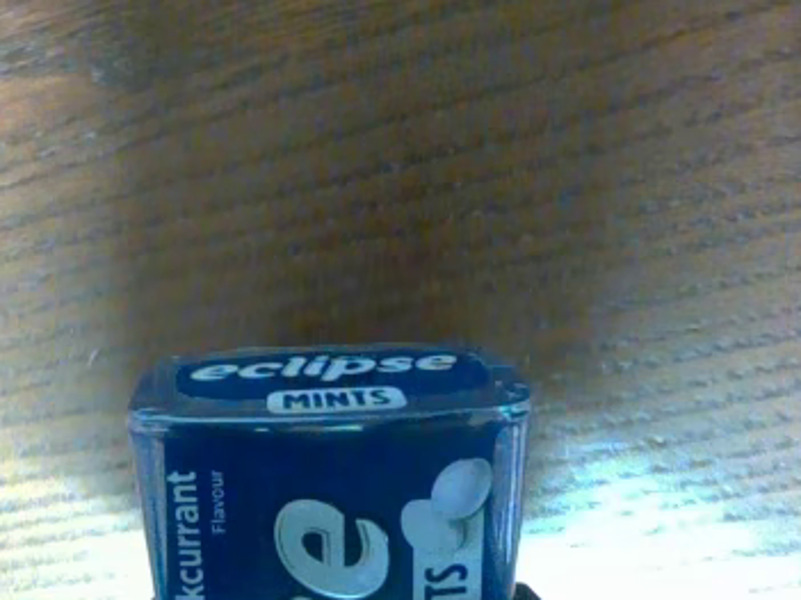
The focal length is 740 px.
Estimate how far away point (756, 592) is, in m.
0.106
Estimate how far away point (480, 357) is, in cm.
8.3
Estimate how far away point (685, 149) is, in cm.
9.1
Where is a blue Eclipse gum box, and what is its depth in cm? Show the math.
Location: (329, 455)
Edges: (151, 564), (512, 564)
Span in pixels = 512 − 151 = 361 px
Real span ≈ 3.5 cm
Depth = focal length × real span ÷ span in pixels = 740 × 3.5 ÷ 361 = 7.2 cm
